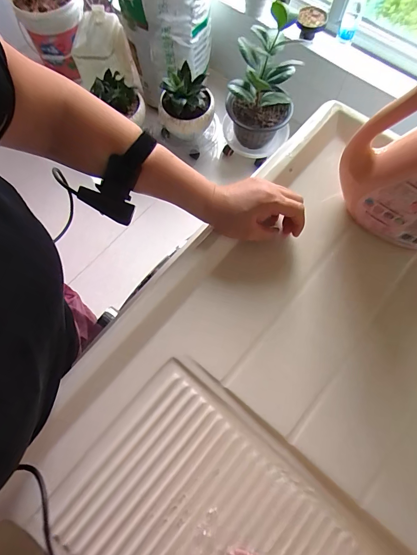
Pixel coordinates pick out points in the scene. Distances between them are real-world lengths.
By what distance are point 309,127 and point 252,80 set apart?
37.88 inches

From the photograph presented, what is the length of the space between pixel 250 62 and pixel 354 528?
1399 mm

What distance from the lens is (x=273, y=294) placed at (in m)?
0.44

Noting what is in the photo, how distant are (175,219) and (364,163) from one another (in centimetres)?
105.0

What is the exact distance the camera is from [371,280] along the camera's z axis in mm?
445

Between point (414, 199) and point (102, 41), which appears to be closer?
point (414, 199)

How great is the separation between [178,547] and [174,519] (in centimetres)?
2.5

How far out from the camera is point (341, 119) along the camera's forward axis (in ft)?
1.74

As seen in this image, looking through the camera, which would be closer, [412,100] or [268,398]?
[412,100]

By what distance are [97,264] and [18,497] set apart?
113.4 cm

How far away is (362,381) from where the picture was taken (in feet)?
1.39

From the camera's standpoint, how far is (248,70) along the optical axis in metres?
1.29

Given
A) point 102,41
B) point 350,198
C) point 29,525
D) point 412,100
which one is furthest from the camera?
point 102,41

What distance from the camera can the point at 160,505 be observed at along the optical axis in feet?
1.22

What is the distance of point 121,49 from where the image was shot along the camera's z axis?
1.50m

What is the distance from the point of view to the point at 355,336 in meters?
0.43

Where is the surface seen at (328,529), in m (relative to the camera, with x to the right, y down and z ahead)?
(0.133, 0.279, 0.375)

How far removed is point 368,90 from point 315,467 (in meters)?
1.50

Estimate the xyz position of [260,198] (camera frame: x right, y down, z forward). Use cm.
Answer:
(6.5, -9.9, 41.8)

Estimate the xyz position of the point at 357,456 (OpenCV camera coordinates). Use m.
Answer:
(0.174, 0.208, 0.395)

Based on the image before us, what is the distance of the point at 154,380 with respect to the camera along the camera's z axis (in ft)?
1.34

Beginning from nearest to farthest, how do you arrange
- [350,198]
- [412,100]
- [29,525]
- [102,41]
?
[412,100] < [29,525] < [350,198] < [102,41]

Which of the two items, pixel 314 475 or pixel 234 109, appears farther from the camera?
pixel 234 109
